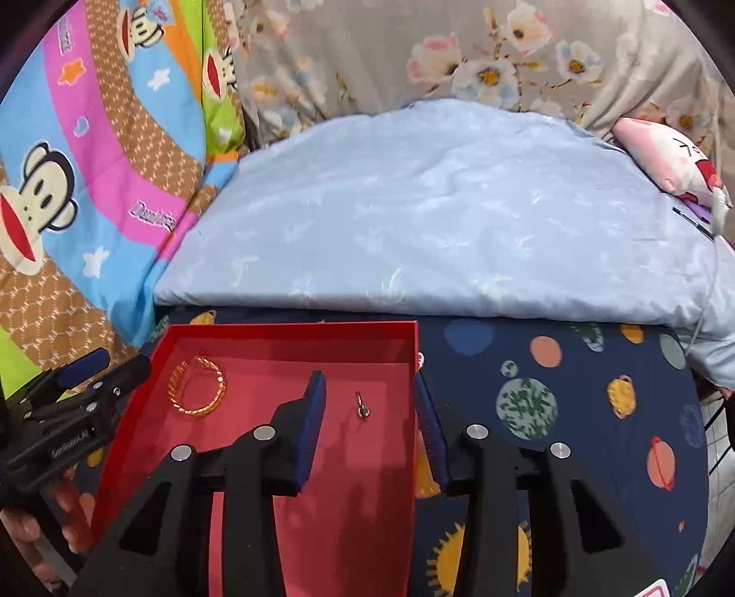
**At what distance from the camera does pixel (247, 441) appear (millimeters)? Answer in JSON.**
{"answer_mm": 70}

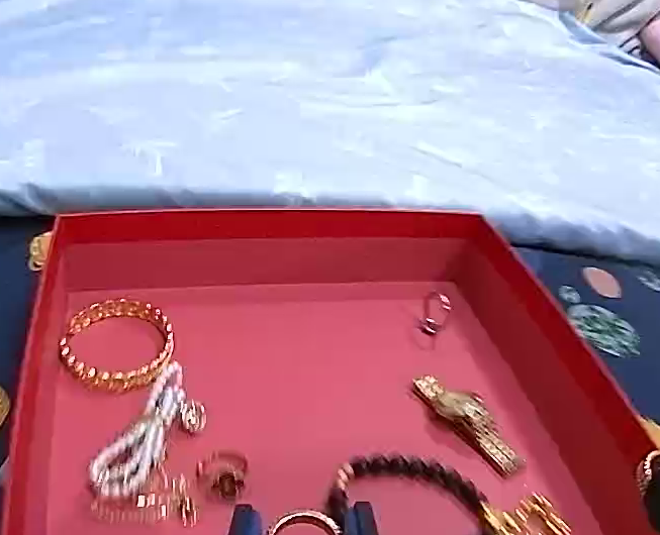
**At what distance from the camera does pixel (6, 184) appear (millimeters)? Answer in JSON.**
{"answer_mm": 351}

